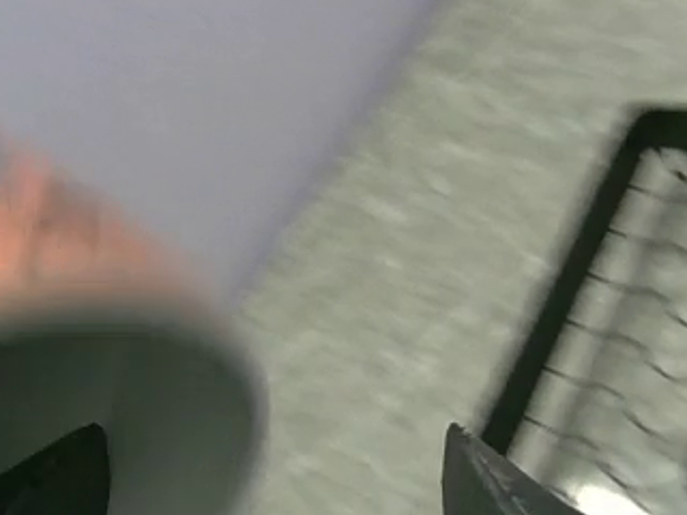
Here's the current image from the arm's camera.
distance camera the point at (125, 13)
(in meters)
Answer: 0.699 m.
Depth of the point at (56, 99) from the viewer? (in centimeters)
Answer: 67.8 cm.
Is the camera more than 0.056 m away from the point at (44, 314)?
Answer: Yes.
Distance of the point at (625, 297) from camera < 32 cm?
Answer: No.
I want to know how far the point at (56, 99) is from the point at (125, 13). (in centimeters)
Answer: 9.0 cm.
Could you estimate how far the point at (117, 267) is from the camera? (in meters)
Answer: 0.100 m.
